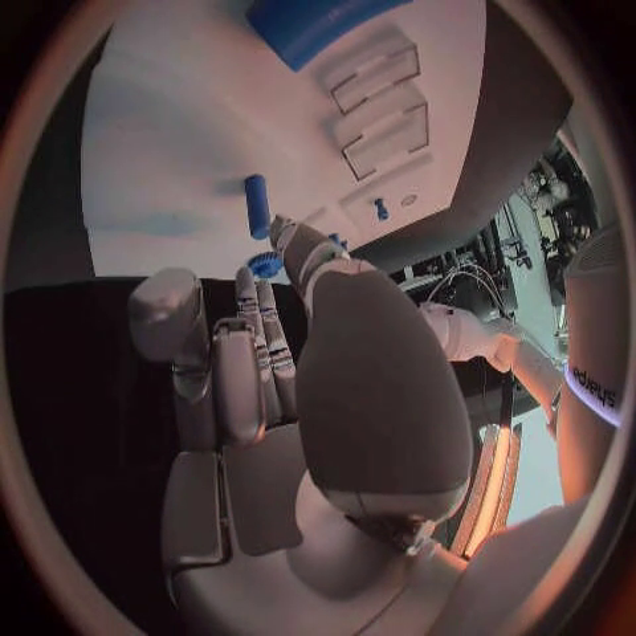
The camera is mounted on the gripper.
Estimate, in the real 3D scene, the distance from the surface at 211,216 to the surface at 415,149. Answer in centimetres. Number only.
Answer: 18.2
depth from camera for the surface at 170,195
Answer in centimetres. Number only.
Answer: 9.5
From the camera's viewpoint, is the surface at 211,216 closer in than the surface at 252,170? Write 1 for yes and 0 for no.
Answer: 0
dist the surface at 265,244 to the surface at 170,195? Answer in centimetres. Number only.
Answer: 14.5
Is the surface at 310,153 at a shallower depth than the surface at 394,225? Write 1 for yes and 0 for no.
Answer: 1
How far off is the surface at 394,225 from the surface at 252,170? Answer in centimetres. Number only.
Answer: 25.4
